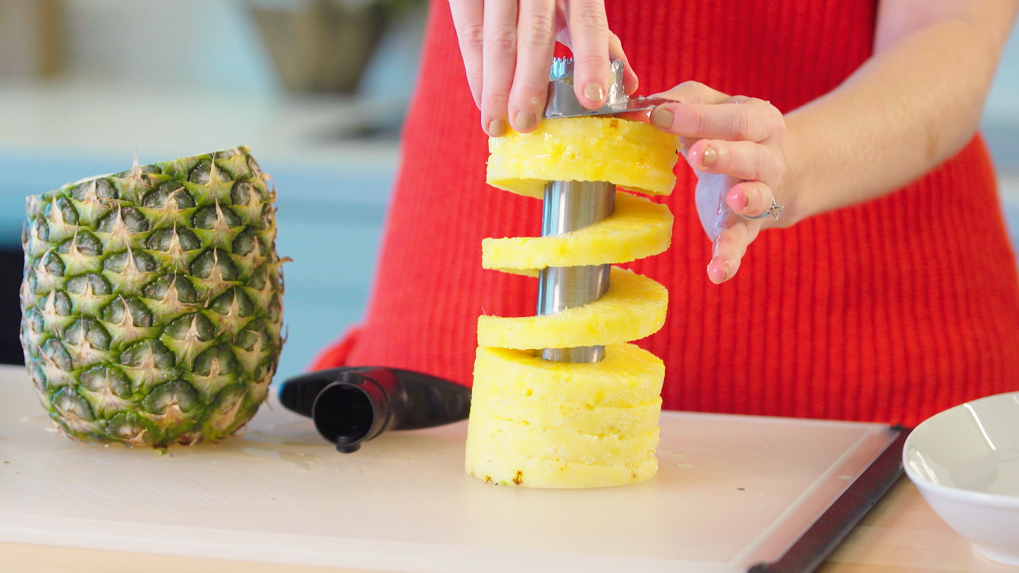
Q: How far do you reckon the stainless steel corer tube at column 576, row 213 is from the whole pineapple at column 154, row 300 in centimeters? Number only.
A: 19.5
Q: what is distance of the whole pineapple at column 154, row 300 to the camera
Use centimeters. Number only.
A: 69.1
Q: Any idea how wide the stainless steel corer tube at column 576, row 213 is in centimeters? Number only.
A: 3.0
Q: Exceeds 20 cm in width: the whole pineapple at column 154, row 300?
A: no
